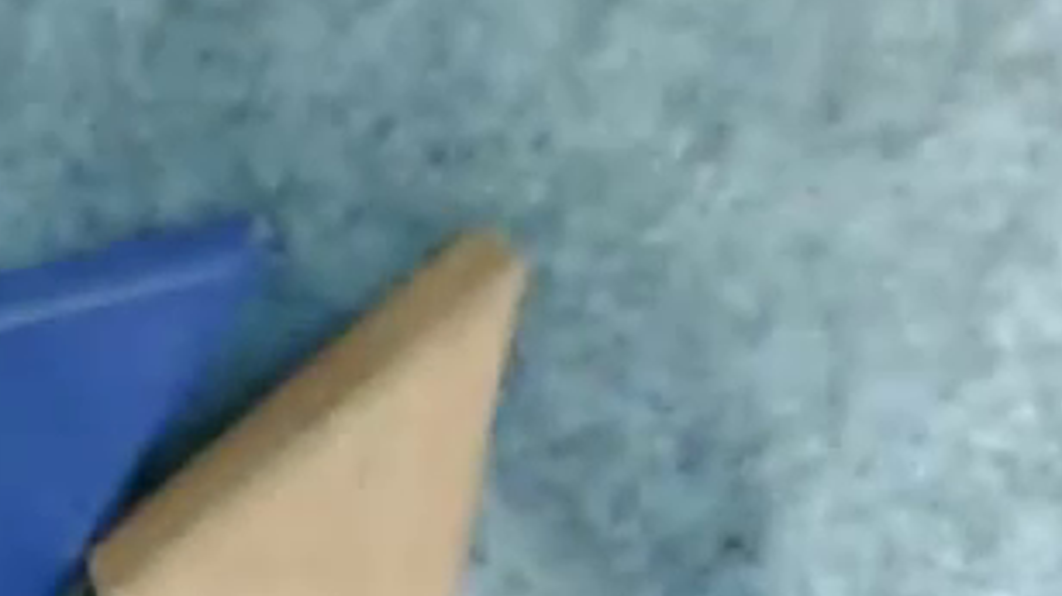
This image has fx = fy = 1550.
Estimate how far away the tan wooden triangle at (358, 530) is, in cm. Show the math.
Actual size ≈ 2.1 cm
Opposite edges: (162, 488), (466, 553)
Apparent size = √((466 - 162)² + (553 - 488)²) = 311 px
Distance = focal length · actual size / apparent size = 1550 · 2.1 / 311 = 10.5 cm
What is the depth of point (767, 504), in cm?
11.2
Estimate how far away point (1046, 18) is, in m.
0.099
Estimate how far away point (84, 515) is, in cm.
10.8
